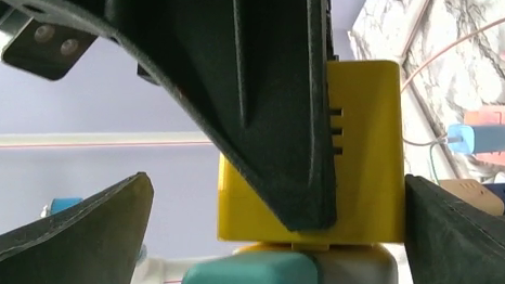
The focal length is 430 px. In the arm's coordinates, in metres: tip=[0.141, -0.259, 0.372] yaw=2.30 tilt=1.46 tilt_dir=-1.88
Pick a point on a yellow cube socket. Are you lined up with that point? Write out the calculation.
Yellow cube socket: pixel (364, 86)
Spot straight below the gripper: right of the image
Error right in the image ≈ 0.027 m (measured in the arm's xy plane; from this camera angle, the point appears left of the landing spot)
Error up in the image ≈ 0.031 m
Image right, in the arm's axes = (cos(yaw), sin(yaw)) = (cos(2.30), sin(2.30)) = (-0.666, 0.746)
Image up, in the arm's axes = (-sin(yaw), cos(yaw)) = (-0.746, -0.666)
Move = error right × image right + error up × image up = 0.027 × (-0.666, 0.746) + 0.031 × (-0.746, -0.666) = (-0.041, -0.001) m
New position = tip + move = (0.141, -0.259) + (-0.041, -0.001) = (0.100, -0.260) m
Distance to move = √((-0.041)² + (-0.001)²) = 0.041 m
Lined up (within 0.02 m)? 0.041 ≥ 0.02, so no
